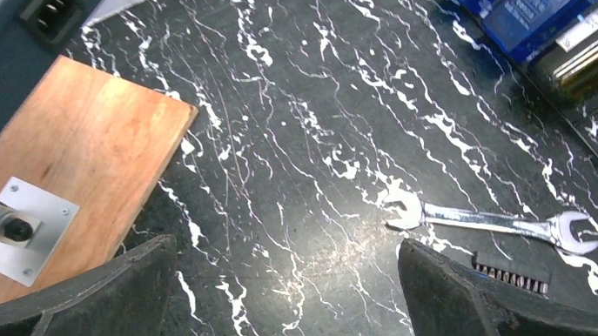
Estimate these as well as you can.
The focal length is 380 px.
Compute the distance between the fingertips and the bottle at pixel (581, 67).
A) 743 mm
B) 421 mm
C) 1311 mm
D) 239 mm
B) 421 mm
Tell me the sideways offset of the wrench relative to the end effector.
A) left by 145 mm
B) right by 145 mm
B) right by 145 mm
How far does the TCP still need to travel forward to reach the level of the wrench?
A) 176 mm
B) 102 mm
C) 60 mm
A) 176 mm
Find the left/right offset of the wooden board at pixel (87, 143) relative to the tips of the gripper.
A) right by 248 mm
B) left by 248 mm
B) left by 248 mm
